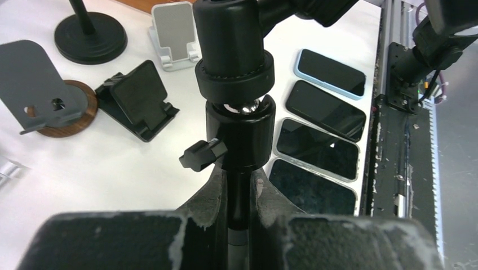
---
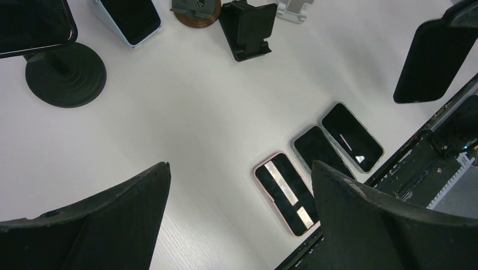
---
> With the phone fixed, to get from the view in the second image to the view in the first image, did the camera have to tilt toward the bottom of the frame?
yes
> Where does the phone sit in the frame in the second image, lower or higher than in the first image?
lower
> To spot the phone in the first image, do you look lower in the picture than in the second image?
no
